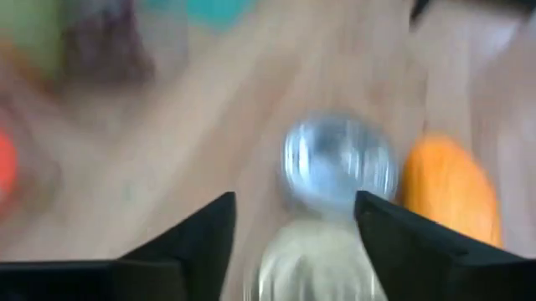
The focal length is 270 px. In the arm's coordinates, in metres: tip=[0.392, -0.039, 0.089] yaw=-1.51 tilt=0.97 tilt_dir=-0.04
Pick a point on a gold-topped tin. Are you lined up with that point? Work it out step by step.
Gold-topped tin: pixel (309, 261)
Going straight down, the gripper lands at: (264, 261)
Offset right in the picture ≈ 0.032 m
Offset up in the picture ≈ 0.001 m
Picture right, in the arm's axes = (cos(yaw), sin(yaw)) = (cos(-1.51), sin(-1.51)) = (0.061, -0.998)
Picture up, in the arm's axes = (-sin(yaw), cos(yaw)) = (0.998, 0.061)
Move = offset right × picture right + offset up × picture up = 0.032 × (0.061, -0.998) + 0.001 × (0.998, 0.061) = (0.003, -0.032) m
Target = tip + move = (0.392, -0.039) + (0.003, -0.032) = (0.395, -0.071) m
Distance to move = √(0.003² + (-0.032)²) = 0.032 m
Lined up (within 0.02 m)? 0.032 ≥ 0.02, so no
